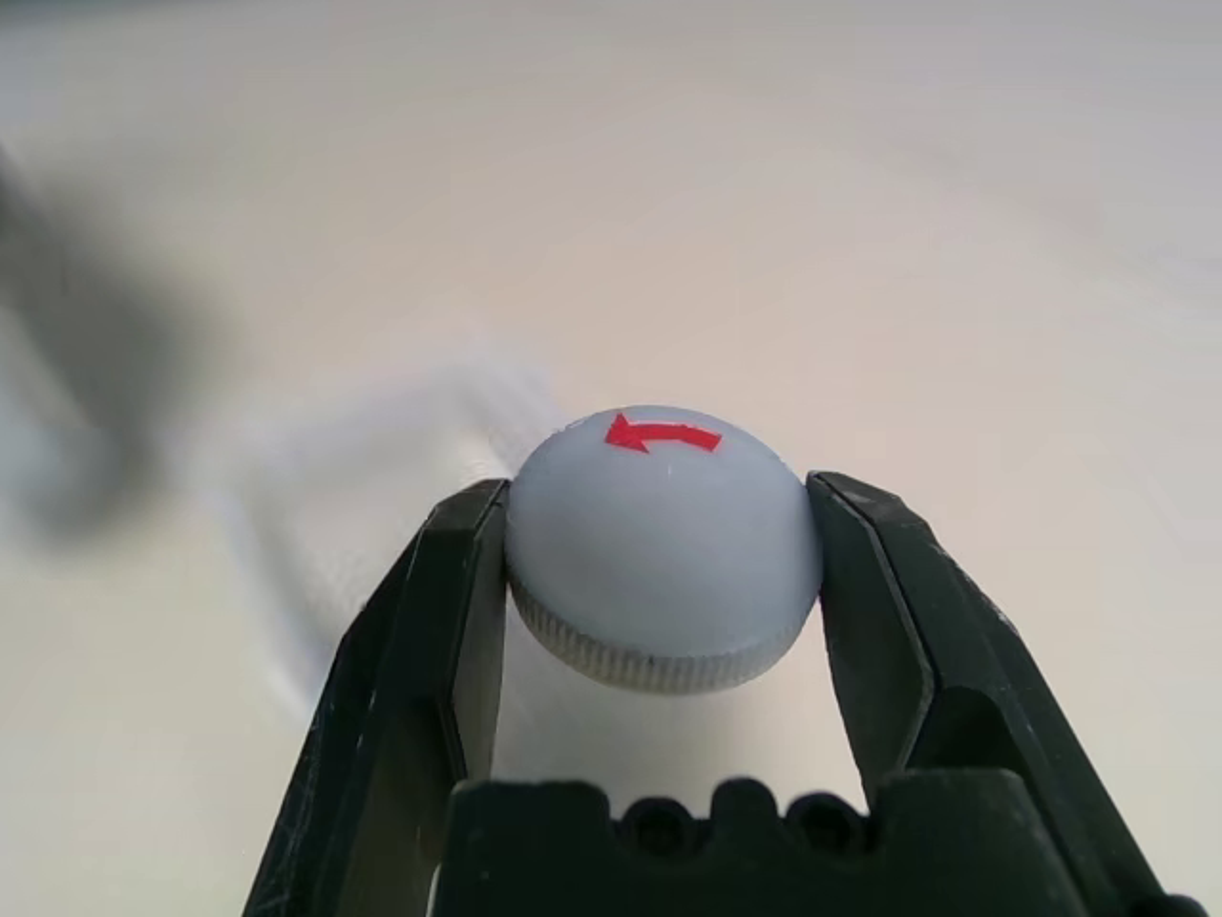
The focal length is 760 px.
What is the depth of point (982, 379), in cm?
32.1
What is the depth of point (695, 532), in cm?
11.5
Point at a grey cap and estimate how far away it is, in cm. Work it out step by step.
Location: (665, 545)
Endpoints: (509, 568), (812, 532)
Size in the image = √((812 − 509)² + (568 − 532)²) = 305 px
True size ≈ 4.9 cm
Depth = focal length × true size ÷ size in the image = 760 × 4.9 ÷ 305 = 12.2 cm
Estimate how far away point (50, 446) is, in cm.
29.4
